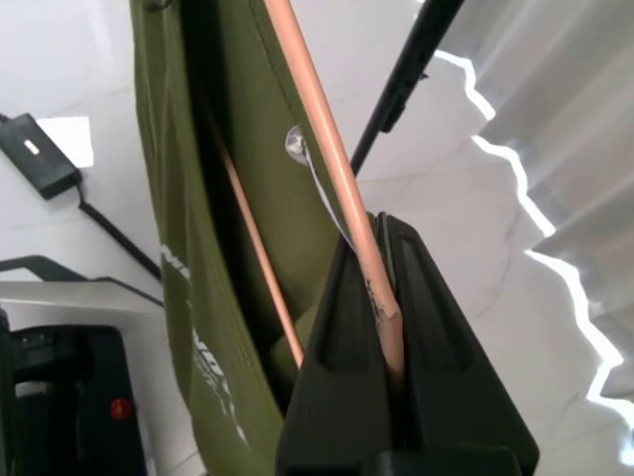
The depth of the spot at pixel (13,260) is 815 mm.
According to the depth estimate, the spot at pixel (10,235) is 1049 mm from the camera.
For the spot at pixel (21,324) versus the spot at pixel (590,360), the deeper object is the spot at pixel (590,360).
